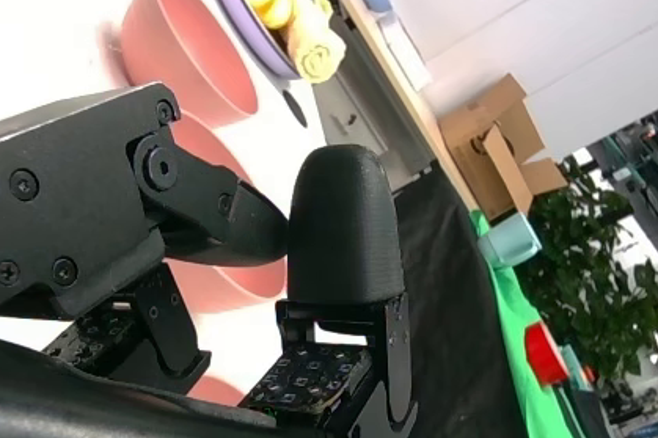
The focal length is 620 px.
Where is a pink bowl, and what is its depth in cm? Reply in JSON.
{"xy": [176, 44], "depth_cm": 41.3}
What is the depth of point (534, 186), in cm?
225.4
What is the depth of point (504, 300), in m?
1.001
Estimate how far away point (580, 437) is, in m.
0.981
